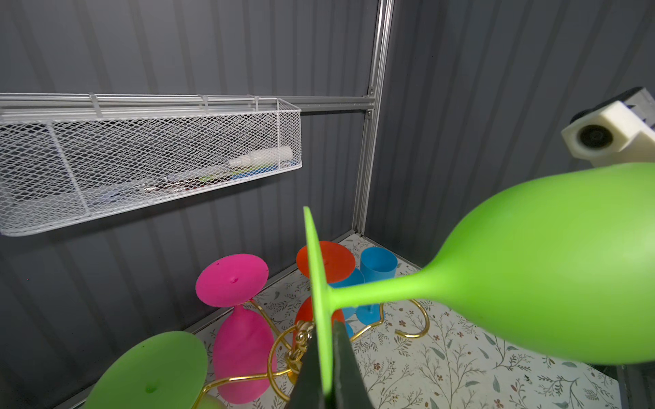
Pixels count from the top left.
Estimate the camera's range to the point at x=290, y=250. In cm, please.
74 centimeters.
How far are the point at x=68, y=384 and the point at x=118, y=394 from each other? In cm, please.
46 centimeters.
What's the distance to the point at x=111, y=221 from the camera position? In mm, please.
388 millimeters.
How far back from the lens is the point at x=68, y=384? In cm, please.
42 centimeters.
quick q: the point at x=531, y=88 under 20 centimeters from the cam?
No.
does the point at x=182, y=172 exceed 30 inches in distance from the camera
No.
